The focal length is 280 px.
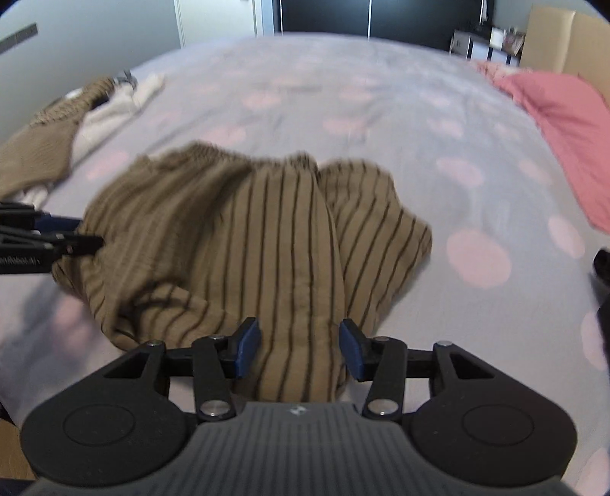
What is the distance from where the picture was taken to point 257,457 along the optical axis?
0.139 ft

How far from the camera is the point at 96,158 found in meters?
0.353

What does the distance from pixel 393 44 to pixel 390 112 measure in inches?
41.09

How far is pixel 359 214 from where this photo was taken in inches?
7.95

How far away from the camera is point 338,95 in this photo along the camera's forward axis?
0.464m

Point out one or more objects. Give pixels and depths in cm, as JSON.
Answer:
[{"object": "trousers", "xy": [244, 237], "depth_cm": 18.5}]

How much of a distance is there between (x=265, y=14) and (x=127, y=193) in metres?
2.467

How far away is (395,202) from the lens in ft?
0.691

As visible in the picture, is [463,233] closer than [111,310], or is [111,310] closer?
[111,310]

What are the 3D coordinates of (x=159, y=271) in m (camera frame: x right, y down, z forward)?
(-0.087, 0.009, 0.162)

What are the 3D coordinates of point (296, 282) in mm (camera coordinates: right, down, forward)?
(-3, 15, 167)

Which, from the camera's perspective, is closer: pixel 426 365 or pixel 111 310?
pixel 426 365

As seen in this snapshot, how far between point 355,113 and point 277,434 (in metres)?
0.455

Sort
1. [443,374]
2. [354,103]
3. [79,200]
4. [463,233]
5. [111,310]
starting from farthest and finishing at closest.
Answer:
1. [354,103]
2. [79,200]
3. [463,233]
4. [111,310]
5. [443,374]

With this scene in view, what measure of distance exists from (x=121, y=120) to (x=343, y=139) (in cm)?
40.4

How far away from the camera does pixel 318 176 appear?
0.750ft

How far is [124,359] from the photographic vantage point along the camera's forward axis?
0.228 ft

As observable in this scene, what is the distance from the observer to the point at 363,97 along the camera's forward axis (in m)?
0.463
